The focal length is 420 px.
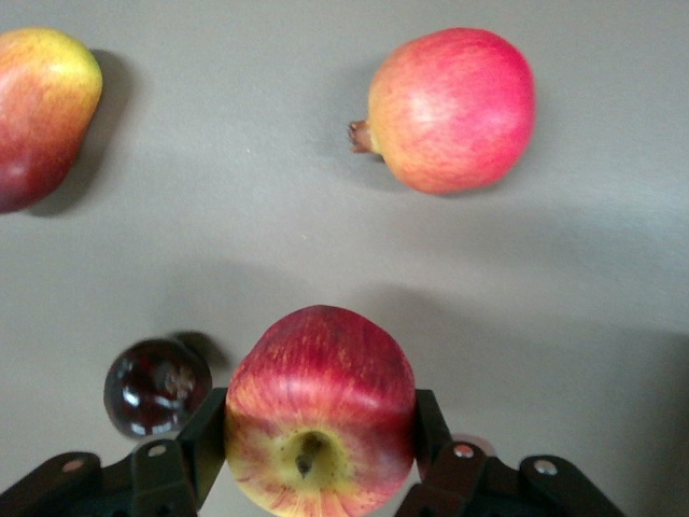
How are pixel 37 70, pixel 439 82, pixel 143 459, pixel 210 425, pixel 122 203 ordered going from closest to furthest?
pixel 143 459 < pixel 210 425 < pixel 439 82 < pixel 37 70 < pixel 122 203

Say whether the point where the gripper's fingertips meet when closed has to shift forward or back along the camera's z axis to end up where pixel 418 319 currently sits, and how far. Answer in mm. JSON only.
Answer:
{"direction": "forward", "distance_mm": 92}

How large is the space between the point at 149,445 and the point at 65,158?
0.20 metres

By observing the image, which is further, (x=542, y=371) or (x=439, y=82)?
(x=542, y=371)

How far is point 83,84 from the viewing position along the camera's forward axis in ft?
0.75

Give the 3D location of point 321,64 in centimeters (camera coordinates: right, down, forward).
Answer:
(-1.5, -11.5, 24.0)

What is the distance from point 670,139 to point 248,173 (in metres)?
0.24

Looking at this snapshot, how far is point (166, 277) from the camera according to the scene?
0.896ft

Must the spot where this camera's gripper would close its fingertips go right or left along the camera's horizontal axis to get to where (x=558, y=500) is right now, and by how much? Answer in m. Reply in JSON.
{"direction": "right", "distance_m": 0.057}

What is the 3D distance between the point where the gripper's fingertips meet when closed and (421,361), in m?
0.11

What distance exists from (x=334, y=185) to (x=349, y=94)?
53 millimetres

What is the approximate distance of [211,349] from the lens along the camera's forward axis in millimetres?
277

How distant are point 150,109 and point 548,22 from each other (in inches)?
9.28

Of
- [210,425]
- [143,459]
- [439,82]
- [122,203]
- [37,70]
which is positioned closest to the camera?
[143,459]

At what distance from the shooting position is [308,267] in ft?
0.85

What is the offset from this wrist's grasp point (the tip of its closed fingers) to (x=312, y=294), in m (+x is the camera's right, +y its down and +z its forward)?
(-0.012, -0.043, 0.098)

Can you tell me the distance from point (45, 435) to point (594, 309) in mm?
386

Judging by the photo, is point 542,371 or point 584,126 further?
point 542,371

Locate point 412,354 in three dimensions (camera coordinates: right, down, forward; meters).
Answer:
(0.040, 0.057, 0.260)

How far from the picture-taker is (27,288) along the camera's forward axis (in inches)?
11.36

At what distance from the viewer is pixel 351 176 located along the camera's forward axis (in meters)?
0.25

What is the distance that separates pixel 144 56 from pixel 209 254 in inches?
4.99

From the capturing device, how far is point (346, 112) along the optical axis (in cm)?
24.3

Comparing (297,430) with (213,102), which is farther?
(213,102)

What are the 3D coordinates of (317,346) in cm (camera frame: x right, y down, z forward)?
(-1.0, 2.6, 13.0)

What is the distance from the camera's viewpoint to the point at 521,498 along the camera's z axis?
3.99 inches

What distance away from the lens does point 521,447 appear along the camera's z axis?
26.0 centimetres
